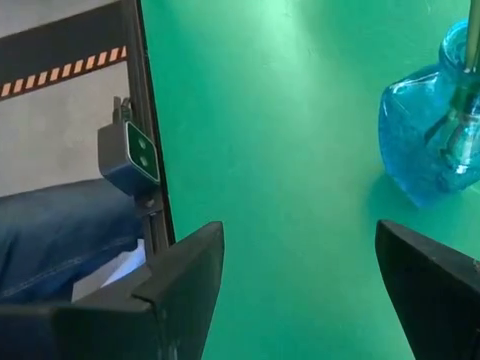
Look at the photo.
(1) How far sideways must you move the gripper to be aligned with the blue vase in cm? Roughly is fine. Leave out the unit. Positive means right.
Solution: 8
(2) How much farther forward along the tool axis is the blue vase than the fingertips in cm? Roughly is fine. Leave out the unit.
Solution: 7
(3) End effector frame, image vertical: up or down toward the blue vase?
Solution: up
